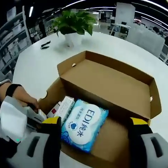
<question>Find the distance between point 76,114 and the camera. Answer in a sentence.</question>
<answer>In this image, the depth of point 76,114 is roughly 17.8 centimetres.</answer>
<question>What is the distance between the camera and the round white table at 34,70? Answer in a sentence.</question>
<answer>The distance between the camera and the round white table at 34,70 comes out to 44.2 centimetres.</answer>
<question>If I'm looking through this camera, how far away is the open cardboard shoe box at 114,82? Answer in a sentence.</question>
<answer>In this image, the depth of the open cardboard shoe box at 114,82 is roughly 20.9 centimetres.</answer>
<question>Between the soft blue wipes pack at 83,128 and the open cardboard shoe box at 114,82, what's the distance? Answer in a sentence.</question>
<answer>The distance from the soft blue wipes pack at 83,128 to the open cardboard shoe box at 114,82 is 15.5 centimetres.</answer>
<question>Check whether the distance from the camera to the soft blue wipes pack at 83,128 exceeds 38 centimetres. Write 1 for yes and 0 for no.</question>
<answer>0</answer>
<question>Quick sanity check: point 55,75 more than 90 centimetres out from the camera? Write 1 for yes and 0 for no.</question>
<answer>0</answer>
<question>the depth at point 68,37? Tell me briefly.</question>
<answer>The camera depth at point 68,37 is 49.4 centimetres.</answer>
